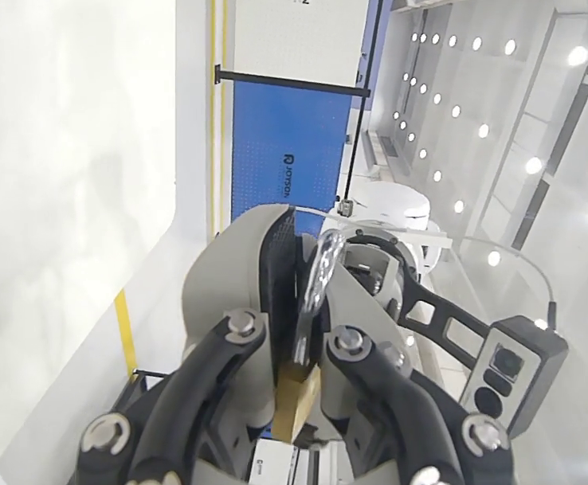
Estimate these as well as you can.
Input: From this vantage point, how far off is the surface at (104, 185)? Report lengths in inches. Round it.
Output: 16
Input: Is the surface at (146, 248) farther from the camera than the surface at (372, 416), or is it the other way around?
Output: surface at (146, 248)
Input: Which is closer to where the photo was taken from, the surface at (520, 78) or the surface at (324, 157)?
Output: surface at (324, 157)
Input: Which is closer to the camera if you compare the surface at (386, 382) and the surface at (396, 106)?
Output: surface at (386, 382)
